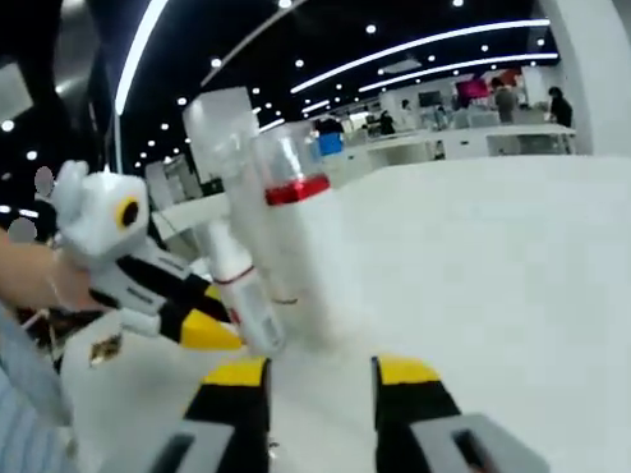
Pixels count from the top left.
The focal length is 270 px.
> What's the distance to the surface at (427, 206) from the camera position?
about 22.4 in
> For the log: distance between the surface at (474, 432) and the surface at (138, 322)?
about 6.1 in
> What's the camera depth reading for the surface at (540, 294)?
about 7.9 in
> Range to the surface at (491, 298)?
about 8.7 in
> depth check: the surface at (474, 432) beyond the surface at (395, 371)? Answer yes or no.
no
> The surface at (491, 298) from the surface at (395, 371), distance?
about 7.7 in
> Depth check: which is nearer the camera, the surface at (280, 115) or the surface at (138, 322)?
the surface at (138, 322)
> Please compute the straight-line distance between the surface at (280, 115) and the surface at (540, 294).
about 200.7 in
